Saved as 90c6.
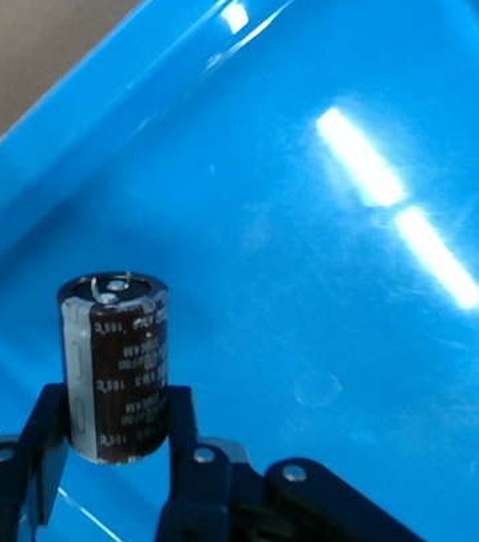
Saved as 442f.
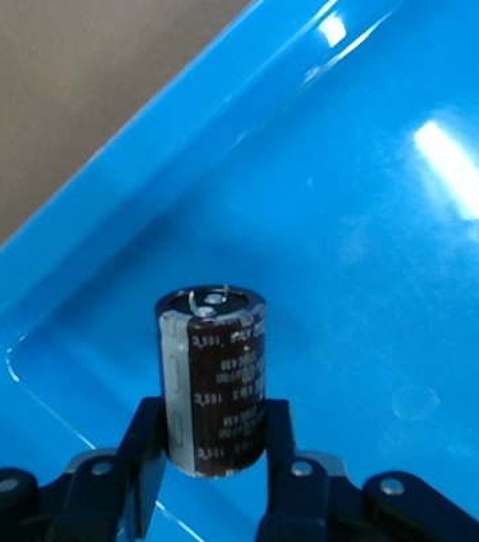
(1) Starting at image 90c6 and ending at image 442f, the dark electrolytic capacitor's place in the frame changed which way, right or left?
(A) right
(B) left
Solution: A
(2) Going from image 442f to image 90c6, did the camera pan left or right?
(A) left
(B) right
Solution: B
